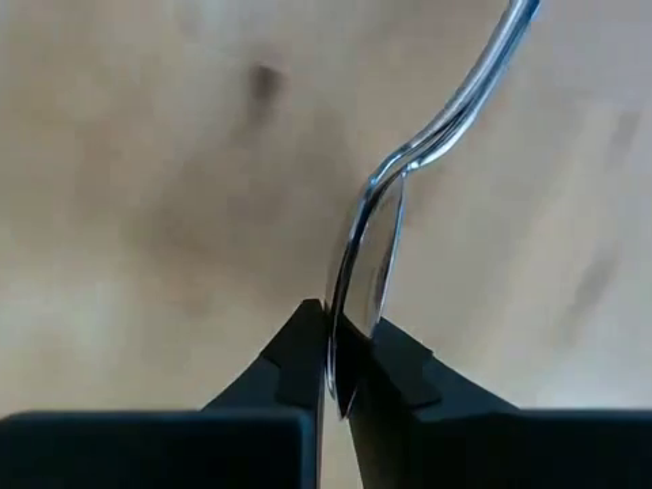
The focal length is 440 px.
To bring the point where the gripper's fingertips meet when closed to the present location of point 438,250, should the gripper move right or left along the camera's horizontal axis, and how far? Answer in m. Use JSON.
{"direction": "right", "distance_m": 0.032}

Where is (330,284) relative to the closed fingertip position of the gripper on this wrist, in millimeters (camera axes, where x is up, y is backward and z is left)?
(7, -24, 1)

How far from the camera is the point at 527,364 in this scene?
5.69 inches

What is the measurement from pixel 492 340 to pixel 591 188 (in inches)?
2.19

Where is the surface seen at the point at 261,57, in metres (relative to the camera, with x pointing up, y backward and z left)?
(0.053, -0.123, 0.018)

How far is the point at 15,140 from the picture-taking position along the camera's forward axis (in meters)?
0.117

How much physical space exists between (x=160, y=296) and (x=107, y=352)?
0.024m

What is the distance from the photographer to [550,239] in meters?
0.141

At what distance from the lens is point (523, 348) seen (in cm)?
14.4

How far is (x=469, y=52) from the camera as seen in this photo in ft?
0.428

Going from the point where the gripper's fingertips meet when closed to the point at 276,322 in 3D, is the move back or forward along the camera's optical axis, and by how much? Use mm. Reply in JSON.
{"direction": "forward", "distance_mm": 23}

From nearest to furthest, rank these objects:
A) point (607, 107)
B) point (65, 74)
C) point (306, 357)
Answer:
1. point (306, 357)
2. point (65, 74)
3. point (607, 107)

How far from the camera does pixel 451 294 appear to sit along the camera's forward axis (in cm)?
13.9

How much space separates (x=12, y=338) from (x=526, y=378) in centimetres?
15.9

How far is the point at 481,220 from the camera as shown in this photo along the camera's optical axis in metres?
0.137

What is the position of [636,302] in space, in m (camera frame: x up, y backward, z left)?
(-0.018, -0.147, -0.098)

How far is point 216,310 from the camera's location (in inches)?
5.11

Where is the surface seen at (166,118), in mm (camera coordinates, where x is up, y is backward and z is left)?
(36, -122, 45)

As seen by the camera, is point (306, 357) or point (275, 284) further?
point (275, 284)

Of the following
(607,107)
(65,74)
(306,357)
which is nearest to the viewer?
(306,357)

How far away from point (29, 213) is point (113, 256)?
0.087 feet

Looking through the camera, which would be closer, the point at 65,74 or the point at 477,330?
the point at 65,74

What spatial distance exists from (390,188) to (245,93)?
5.0 cm

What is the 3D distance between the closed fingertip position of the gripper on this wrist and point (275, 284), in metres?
0.029

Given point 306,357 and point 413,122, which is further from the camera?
point 413,122

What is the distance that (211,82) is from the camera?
0.401 feet

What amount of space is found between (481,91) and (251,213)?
0.250 ft
